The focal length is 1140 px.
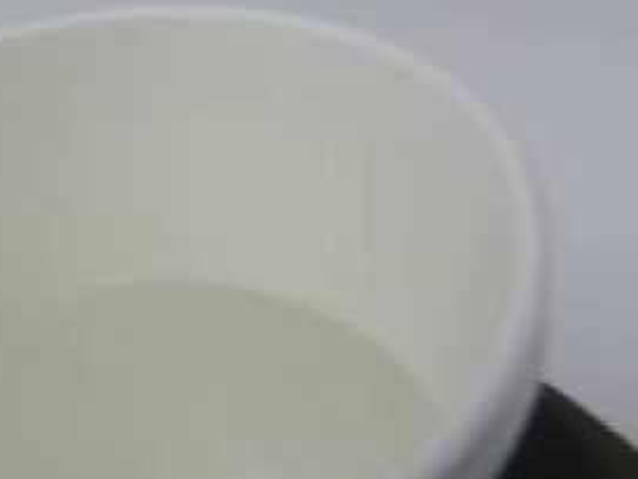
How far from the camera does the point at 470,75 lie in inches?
11.02

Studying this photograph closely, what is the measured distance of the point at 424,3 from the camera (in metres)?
0.31

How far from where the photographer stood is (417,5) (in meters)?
0.31

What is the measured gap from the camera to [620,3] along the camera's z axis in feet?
0.98

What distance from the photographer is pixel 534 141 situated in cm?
25.4

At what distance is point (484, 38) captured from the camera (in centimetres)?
29.4

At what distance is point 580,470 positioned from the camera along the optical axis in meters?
0.10

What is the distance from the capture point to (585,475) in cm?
10.1

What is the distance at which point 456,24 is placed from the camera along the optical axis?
0.989 feet
